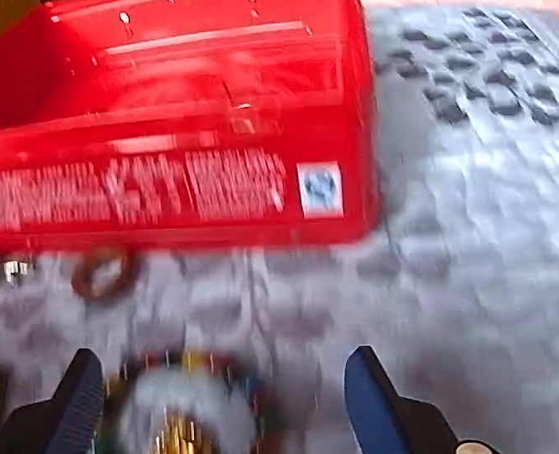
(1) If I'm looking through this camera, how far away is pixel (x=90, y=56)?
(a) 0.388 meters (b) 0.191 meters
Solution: a
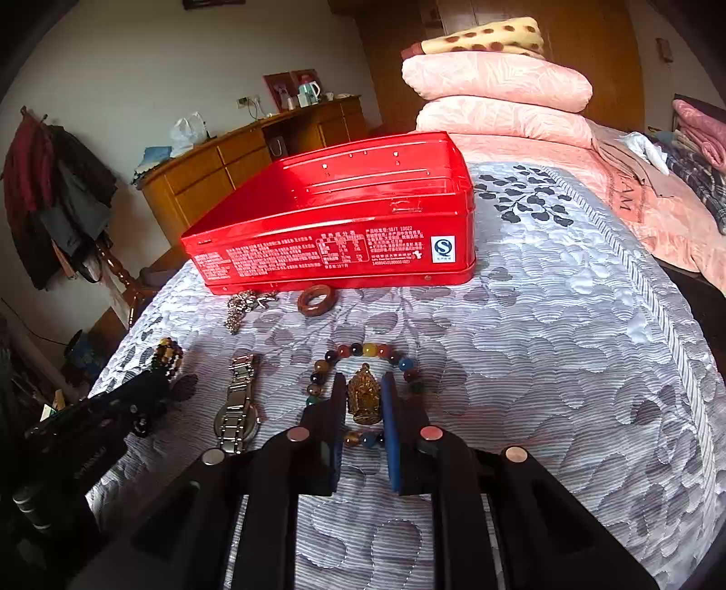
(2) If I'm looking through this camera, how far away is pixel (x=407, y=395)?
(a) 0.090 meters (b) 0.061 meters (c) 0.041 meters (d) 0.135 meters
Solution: d
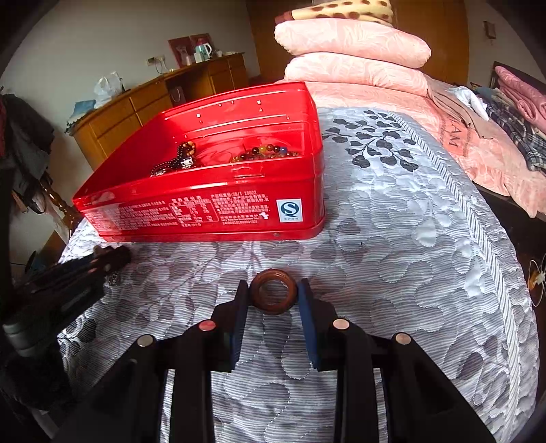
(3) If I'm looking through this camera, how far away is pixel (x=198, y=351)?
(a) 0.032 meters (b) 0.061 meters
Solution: b
